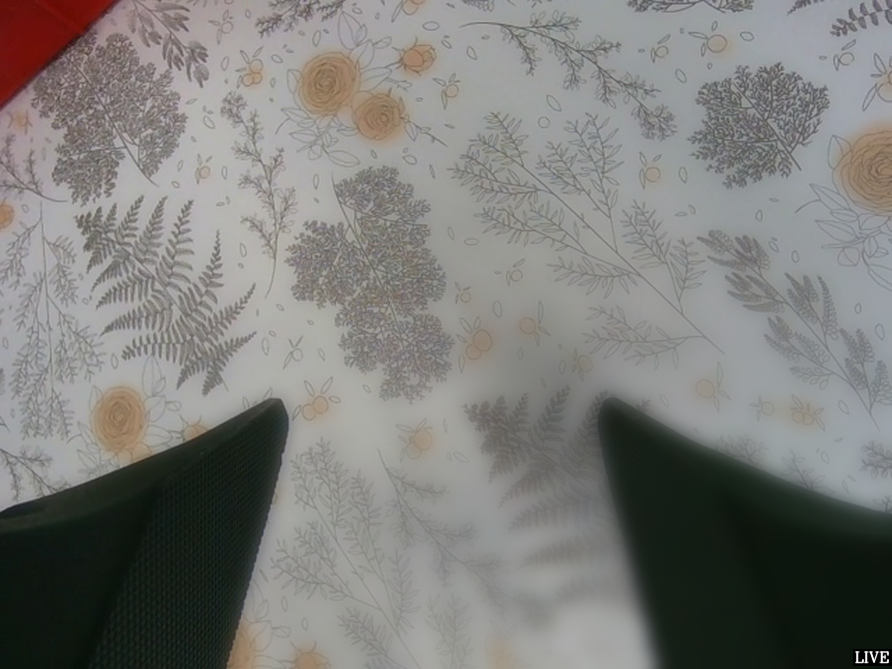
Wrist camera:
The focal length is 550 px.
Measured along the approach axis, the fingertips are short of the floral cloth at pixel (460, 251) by 141 mm.
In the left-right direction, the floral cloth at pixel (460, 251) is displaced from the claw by 8 mm right.
